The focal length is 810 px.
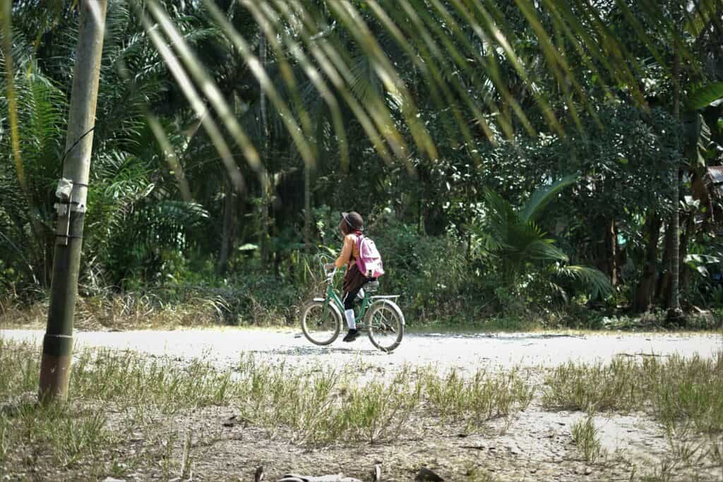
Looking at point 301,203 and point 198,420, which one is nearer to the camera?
point 198,420

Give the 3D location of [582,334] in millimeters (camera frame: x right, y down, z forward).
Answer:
(3262, 1384, 11977)

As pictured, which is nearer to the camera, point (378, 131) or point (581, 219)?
point (378, 131)

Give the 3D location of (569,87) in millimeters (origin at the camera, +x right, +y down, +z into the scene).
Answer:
(222, -165, 869)

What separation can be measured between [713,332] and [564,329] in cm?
228

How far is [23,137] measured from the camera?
11961 mm

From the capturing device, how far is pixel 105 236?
44.8 ft

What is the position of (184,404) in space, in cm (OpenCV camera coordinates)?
(-115, 106, 528)

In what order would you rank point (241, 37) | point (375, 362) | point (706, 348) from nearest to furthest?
point (241, 37), point (375, 362), point (706, 348)

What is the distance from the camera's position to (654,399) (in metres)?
5.45

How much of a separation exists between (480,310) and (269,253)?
739 centimetres

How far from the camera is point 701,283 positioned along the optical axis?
57.6ft

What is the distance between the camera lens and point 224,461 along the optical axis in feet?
13.9

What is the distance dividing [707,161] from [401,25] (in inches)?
646

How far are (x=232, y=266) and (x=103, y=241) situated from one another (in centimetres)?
728

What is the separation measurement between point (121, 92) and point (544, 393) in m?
10.0

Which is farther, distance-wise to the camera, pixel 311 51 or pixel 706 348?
pixel 706 348

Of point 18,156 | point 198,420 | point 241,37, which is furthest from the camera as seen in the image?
point 198,420

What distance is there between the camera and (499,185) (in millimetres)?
15719

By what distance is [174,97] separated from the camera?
19.8m

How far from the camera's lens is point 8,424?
15.0 ft

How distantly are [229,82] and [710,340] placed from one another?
45.3 feet

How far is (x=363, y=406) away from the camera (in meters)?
4.91
